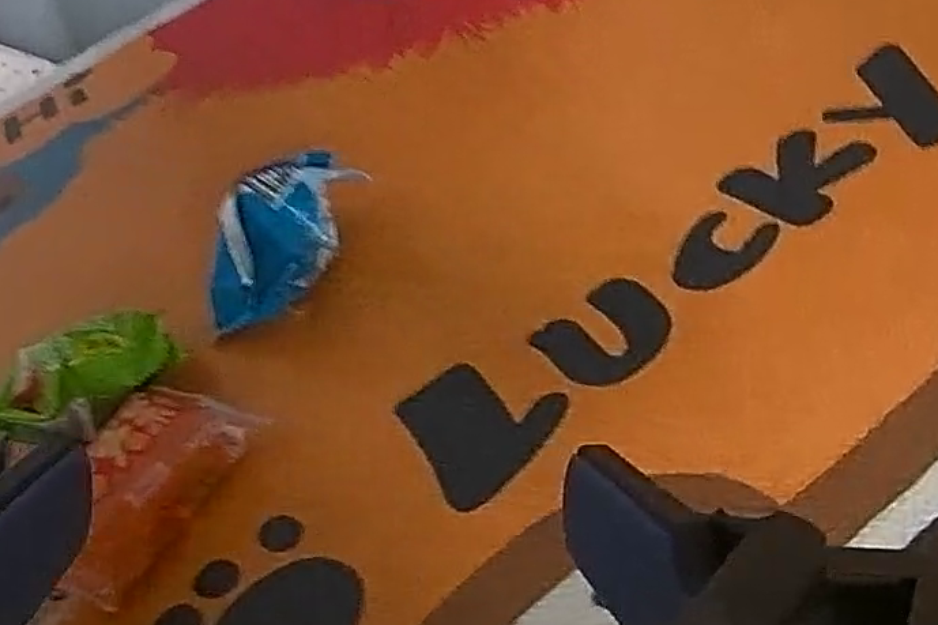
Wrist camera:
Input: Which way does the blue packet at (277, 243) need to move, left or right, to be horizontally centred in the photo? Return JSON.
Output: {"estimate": "right"}
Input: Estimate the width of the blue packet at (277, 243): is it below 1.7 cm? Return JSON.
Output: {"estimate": false}
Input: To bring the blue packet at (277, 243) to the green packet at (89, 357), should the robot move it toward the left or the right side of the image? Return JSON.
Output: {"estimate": "left"}
